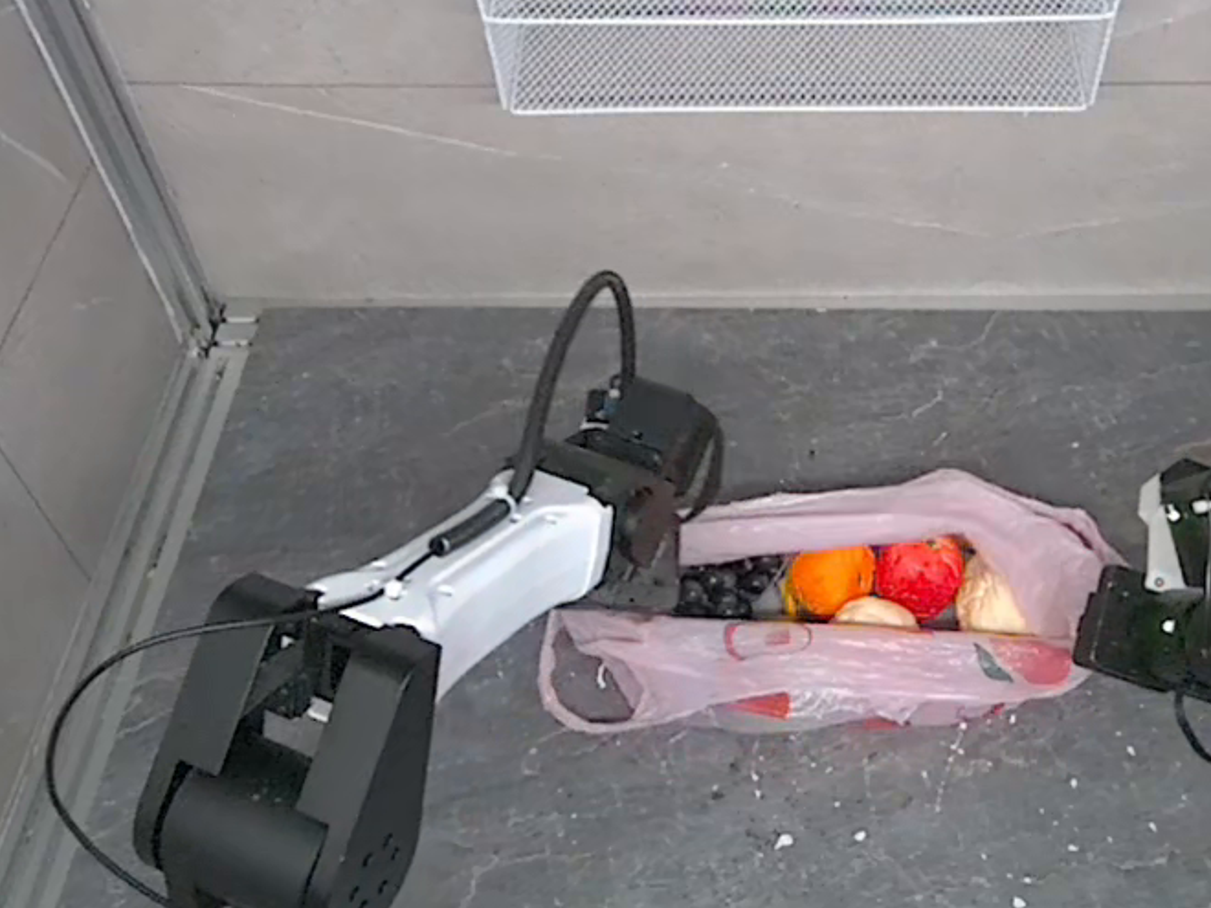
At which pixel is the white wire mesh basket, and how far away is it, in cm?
(564, 26), 100.7 cm
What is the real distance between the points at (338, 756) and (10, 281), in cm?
67.9
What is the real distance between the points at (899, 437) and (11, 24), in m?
0.754
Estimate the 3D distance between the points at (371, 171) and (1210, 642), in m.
0.805
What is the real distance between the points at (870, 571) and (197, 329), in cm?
69.4
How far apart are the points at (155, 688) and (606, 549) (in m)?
0.488
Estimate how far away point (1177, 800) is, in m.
0.933
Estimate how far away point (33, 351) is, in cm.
101.5
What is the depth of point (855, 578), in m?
0.990
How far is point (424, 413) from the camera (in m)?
1.161
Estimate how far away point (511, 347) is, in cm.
120.2
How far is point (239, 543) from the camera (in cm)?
107.3
